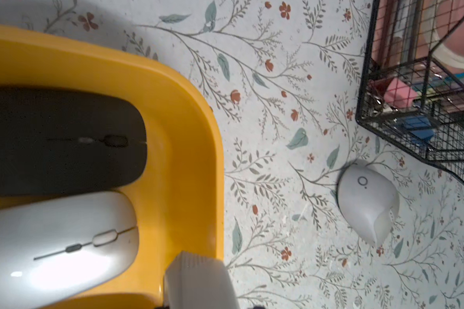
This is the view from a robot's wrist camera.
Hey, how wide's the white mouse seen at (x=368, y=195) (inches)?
2.9
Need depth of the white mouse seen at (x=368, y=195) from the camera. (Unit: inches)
11.8
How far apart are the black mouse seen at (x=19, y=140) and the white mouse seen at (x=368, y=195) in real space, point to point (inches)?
12.9
